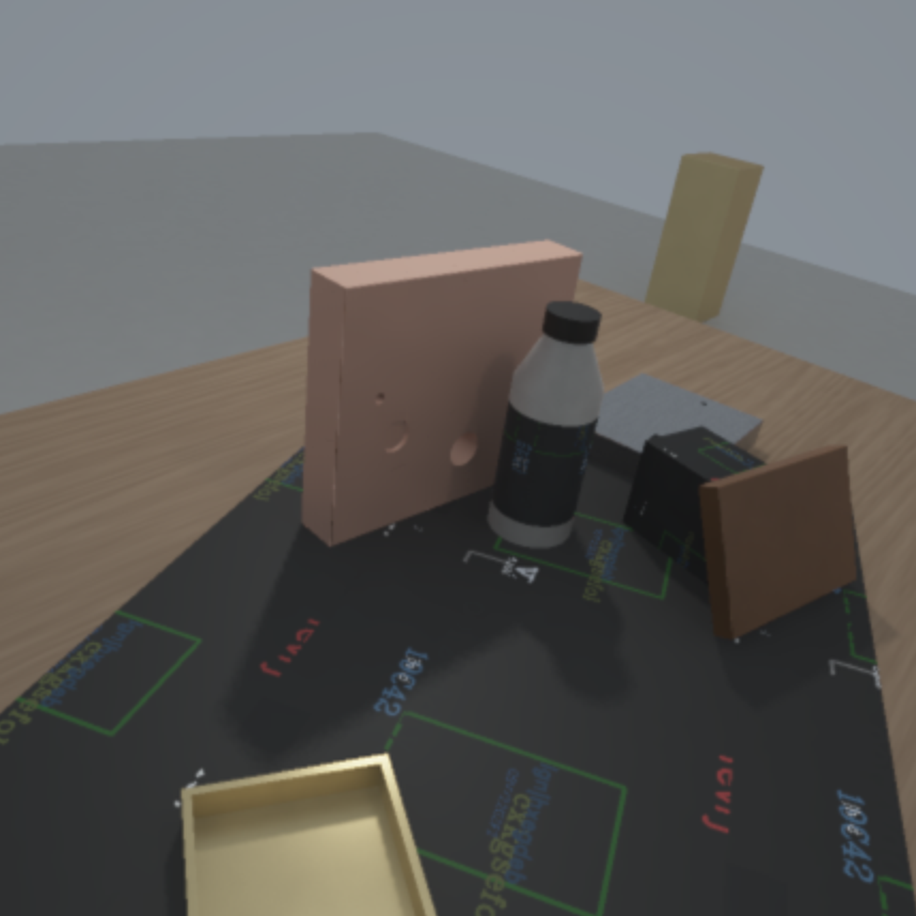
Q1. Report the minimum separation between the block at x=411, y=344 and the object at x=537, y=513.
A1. 1.8 centimetres

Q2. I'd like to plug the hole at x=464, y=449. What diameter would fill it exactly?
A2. 2.3 centimetres

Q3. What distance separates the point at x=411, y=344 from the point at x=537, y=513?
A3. 12.1 centimetres

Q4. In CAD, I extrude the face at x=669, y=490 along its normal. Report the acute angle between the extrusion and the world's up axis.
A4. 90 deg

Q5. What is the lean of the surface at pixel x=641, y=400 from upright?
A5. 90 deg

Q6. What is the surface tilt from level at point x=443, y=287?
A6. 89 deg

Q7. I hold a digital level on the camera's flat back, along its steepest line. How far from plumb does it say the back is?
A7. 29 deg

